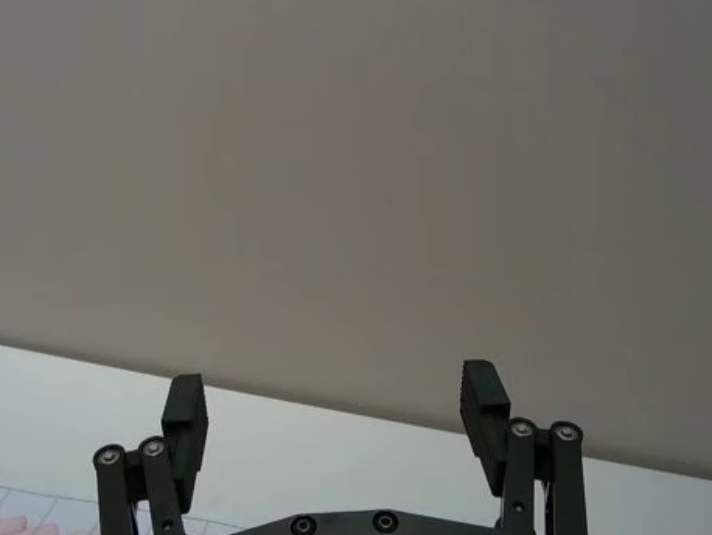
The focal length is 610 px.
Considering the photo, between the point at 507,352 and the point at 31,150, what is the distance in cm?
36.6

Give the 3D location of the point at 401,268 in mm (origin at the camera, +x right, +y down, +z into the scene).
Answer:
(29, 0, 405)

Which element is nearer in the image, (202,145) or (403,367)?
(202,145)

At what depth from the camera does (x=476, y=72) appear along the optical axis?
1.098ft

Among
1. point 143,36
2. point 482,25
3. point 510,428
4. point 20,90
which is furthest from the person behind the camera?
point 20,90

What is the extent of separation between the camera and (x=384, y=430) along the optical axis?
17.67 inches

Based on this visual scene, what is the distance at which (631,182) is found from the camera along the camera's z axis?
1.132 ft

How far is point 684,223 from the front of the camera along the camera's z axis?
0.35m

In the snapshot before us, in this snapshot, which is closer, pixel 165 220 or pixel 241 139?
pixel 241 139

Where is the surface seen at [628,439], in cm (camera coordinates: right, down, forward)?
(18.1, 11.4, 42.6)

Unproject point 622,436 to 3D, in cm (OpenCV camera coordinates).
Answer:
(17.7, 11.2, 42.6)

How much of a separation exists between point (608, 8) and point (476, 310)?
0.19 m

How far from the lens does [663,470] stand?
43.1cm

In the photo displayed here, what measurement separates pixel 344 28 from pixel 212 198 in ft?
0.48

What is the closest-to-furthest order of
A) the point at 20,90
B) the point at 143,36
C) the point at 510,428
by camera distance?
the point at 510,428 < the point at 143,36 < the point at 20,90

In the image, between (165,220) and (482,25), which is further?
(165,220)

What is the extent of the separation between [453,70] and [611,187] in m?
0.11

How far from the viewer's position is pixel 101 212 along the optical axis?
440 millimetres

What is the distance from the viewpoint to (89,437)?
41.3 cm

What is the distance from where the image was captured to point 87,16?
370mm

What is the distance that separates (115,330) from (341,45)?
29.6 centimetres

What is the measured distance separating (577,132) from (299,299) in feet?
0.69

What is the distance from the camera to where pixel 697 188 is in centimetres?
33.8
